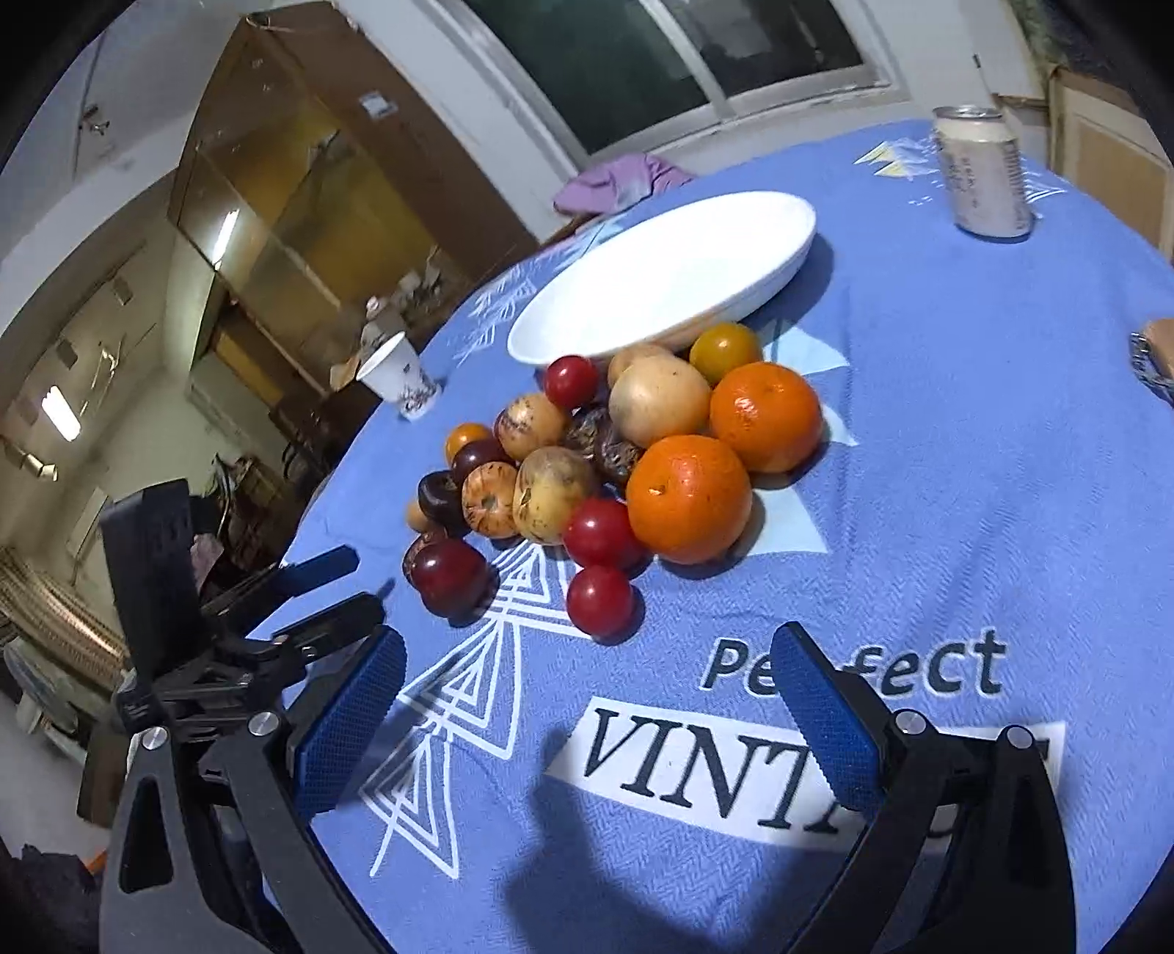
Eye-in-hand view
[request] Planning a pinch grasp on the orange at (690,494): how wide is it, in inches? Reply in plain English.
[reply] Measured across, the orange at (690,494) comes to 1.8 in.
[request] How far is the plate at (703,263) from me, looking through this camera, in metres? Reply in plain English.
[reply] From the viewpoint of this photo, the plate at (703,263) is 0.323 m away.
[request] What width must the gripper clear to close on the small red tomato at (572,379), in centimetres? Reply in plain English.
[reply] Measured across, the small red tomato at (572,379) comes to 2.9 cm.
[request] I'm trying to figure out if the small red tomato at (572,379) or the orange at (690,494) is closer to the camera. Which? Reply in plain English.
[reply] Of the two, the small red tomato at (572,379) and the orange at (690,494), the one nearest the camera is the orange.
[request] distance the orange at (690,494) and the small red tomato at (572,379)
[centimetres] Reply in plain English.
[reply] Between the orange at (690,494) and the small red tomato at (572,379), the distance is 11.2 cm.
